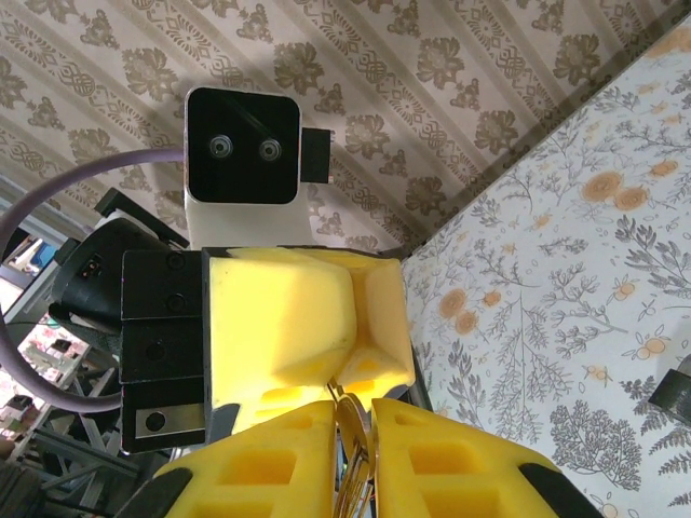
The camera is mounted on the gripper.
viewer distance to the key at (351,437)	3.3 inches
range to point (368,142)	24.7 inches
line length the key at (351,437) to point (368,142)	22.9 inches
